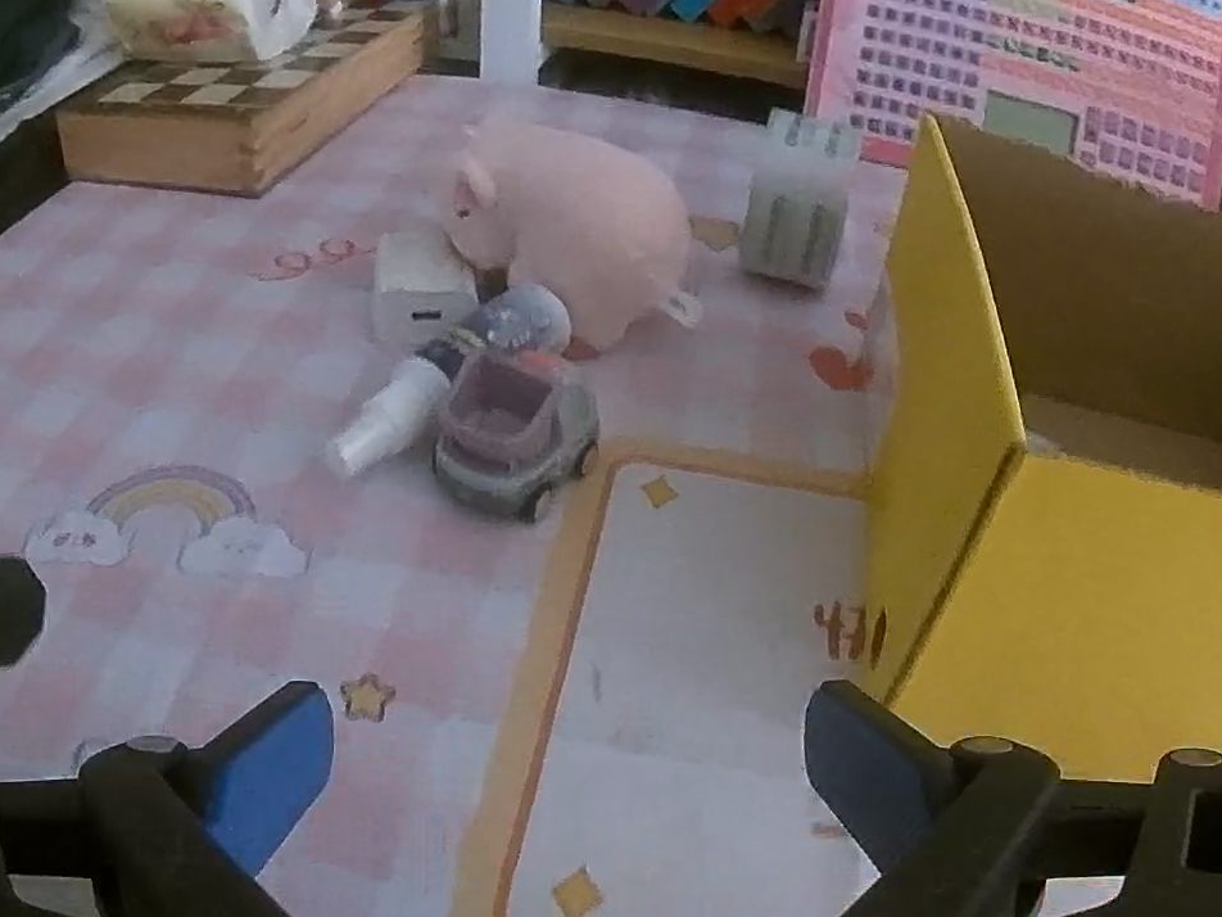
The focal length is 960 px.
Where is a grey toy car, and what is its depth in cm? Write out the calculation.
Location: (519, 428)
Endpoints: (494, 512), (540, 352)
Span in the image = sqrt((540 - 494)^2 + (512 - 352)^2) = 166 px
Physical span: about 5.6 cm
Distance from the camera = focal length * physical span / span in the image = 960 * 5.6 / 166 = 32.4 cm
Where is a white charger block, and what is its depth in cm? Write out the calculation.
Location: (426, 288)
Endpoints: (374, 290), (476, 290)
Span in the image = 476 - 374 = 102 px
Physical span: about 4.3 cm
Distance from the camera = focal length * physical span / span in the image = 960 * 4.3 / 102 = 40.5 cm
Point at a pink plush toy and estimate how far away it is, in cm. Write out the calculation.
Location: (583, 218)
Endpoints: (454, 171), (680, 285)
Span in the image = sqrt((680 - 454)^2 + (285 - 171)^2) = 253 px
Physical span: about 10.2 cm
Distance from the camera = focal length * physical span / span in the image = 960 * 10.2 / 253 = 38.7 cm
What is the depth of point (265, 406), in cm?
36.7
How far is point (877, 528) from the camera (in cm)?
31.5
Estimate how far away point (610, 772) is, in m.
0.258
